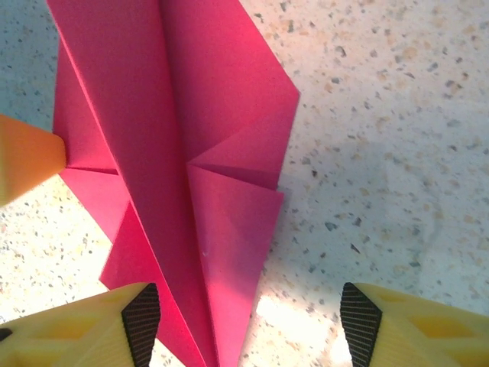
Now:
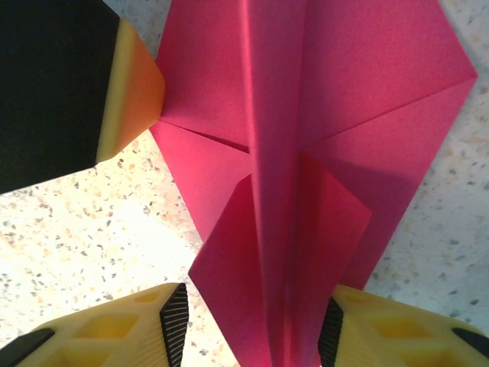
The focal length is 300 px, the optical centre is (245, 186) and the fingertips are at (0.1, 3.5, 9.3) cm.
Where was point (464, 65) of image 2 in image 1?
[290, 87]
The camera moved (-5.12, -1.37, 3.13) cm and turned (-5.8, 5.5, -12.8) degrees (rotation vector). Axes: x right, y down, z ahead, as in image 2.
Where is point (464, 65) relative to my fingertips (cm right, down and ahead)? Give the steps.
In image 1: (290, 87)
Lens distortion: small
With the camera's turn undone = (290, 87) rotated by (5.8, -5.5, 12.8) degrees = (287, 64)
Disparity in x = 287 - 464 = -177 px
Pixels from centre = 287 - 245 = 42 px
Depth = (focal length * move right - pixels from centre * move ahead) / disparity = (300 * (-5.12) - 42 * 3.13) / (-177) = (-1536 - 131.46) / (-177) = -1667.46 / (-177) = 9.4 cm
Right of the camera = (x - centre x) * depth / focal length = (464 - 245) * 9.4 / 300 = 6.9 cm
Down from the camera = (y - centre y) * depth / focal length = (65 - 186) * 9.4 / 300 = -3.8 cm
Offset = (right, down, depth) - fingertips = (6.9, -3.8, 9.4) - (0.1, 3.5, 9.3) = (6.8, -7.3, 0.1) cm
Would the fingertips close on that exact spot? no
